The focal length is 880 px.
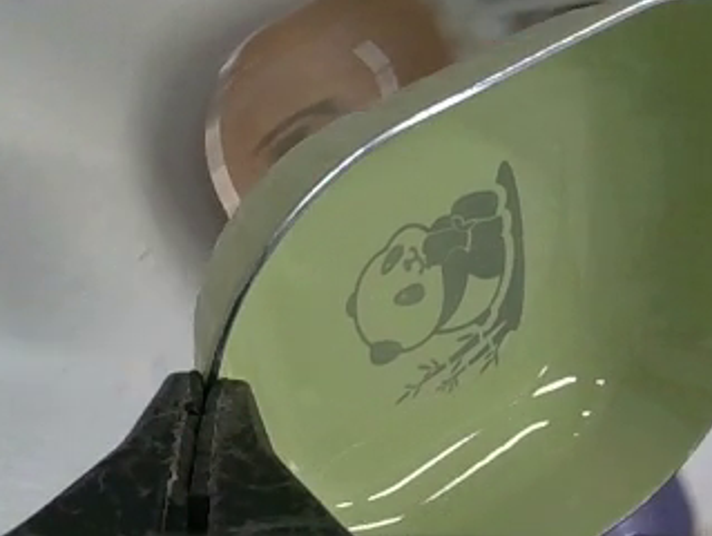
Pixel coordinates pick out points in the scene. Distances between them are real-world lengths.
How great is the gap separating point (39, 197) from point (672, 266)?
21.2 cm

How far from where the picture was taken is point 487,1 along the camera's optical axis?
0.427 meters

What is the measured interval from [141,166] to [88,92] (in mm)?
35

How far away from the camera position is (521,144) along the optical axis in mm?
197

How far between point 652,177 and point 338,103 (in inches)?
7.85

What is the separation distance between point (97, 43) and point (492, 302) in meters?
0.191

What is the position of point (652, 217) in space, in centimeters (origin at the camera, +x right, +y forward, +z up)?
(7.1, 22.2, 1.2)

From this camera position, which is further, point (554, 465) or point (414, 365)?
point (554, 465)

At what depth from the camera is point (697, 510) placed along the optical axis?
0.622 m

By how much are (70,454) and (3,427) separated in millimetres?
29

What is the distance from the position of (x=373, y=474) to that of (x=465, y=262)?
0.056 meters

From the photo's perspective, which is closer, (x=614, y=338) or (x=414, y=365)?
(x=414, y=365)

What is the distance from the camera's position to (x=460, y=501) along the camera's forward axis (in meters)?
0.226

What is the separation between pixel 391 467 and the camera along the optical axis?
0.710 feet

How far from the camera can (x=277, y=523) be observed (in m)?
0.083

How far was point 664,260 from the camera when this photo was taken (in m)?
0.227

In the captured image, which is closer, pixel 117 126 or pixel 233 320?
pixel 233 320

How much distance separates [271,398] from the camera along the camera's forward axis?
18.3 cm

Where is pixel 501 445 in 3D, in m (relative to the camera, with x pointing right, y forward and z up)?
(0.037, 0.233, -0.046)

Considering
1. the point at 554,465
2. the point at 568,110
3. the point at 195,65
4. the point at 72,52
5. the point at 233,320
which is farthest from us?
the point at 195,65

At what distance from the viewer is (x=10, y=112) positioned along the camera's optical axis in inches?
11.87

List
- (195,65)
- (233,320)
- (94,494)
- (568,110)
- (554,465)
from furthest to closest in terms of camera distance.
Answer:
(195,65) → (554,465) → (568,110) → (233,320) → (94,494)

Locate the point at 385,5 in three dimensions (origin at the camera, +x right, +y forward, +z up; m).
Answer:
(0.011, 0.382, 0.112)
